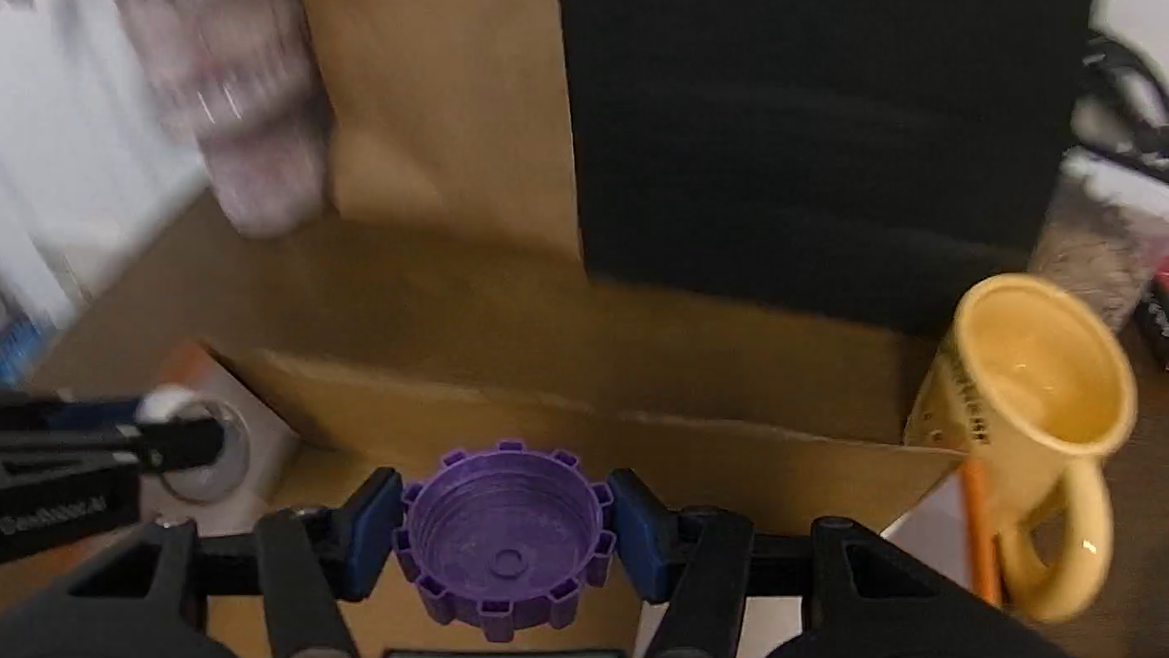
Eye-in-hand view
> The purple cap at (504, 548): how wide?
1.7 inches
> Report the depth value at the purple cap at (504, 548).
5.1 inches, roughly.
> what depth is the yellow mug at (1037, 394) at
The depth is 7.0 inches.
